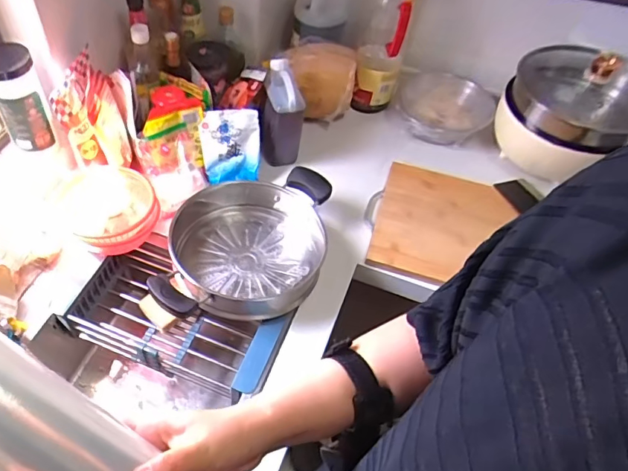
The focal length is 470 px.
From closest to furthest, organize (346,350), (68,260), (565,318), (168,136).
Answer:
(565,318), (346,350), (68,260), (168,136)

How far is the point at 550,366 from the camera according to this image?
22.7 cm

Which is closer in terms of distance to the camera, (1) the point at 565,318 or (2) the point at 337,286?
(1) the point at 565,318

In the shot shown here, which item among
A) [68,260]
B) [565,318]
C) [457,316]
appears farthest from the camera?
[68,260]

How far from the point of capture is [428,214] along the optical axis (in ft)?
3.168

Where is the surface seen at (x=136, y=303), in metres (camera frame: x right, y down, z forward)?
(-0.341, 0.130, 0.849)

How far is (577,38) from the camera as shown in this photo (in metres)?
1.091

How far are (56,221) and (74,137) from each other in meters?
0.158

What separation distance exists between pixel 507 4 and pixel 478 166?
30.8cm

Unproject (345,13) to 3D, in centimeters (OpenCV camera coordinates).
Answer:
(5.7, -48.7, 115.4)

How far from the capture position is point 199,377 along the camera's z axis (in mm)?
756

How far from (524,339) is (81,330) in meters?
0.738

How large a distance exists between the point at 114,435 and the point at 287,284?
55.7cm

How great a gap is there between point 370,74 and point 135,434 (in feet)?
3.158

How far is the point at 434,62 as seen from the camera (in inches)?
46.38

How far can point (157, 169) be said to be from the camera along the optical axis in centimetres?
89.6

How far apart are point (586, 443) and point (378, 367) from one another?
0.704ft

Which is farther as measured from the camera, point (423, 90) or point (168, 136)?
point (423, 90)

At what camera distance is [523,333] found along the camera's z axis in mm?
248

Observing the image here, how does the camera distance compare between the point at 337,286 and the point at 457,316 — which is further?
the point at 337,286

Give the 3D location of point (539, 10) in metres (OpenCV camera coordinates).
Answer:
(0.427, -0.431, 1.083)

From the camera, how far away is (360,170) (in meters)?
1.079

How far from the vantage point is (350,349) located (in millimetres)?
414
